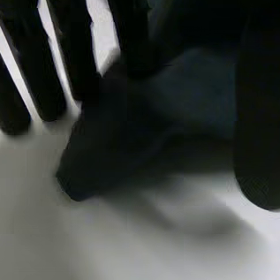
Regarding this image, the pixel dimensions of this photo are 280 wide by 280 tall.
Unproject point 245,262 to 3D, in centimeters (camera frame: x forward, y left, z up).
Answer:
(13.4, -4.1, -4.8)

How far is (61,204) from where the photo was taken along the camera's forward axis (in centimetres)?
14.0

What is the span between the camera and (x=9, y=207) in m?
0.136

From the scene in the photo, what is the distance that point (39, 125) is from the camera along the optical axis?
0.570 ft

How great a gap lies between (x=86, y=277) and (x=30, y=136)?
0.257ft

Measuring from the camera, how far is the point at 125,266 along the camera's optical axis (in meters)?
0.124

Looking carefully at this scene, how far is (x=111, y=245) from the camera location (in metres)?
0.128

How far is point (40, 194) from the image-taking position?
142mm

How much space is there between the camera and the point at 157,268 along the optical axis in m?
0.126

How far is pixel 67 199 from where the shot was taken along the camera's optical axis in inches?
5.60

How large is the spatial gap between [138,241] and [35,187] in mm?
49

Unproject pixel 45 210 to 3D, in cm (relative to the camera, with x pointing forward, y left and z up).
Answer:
(13.6, 3.8, -2.8)
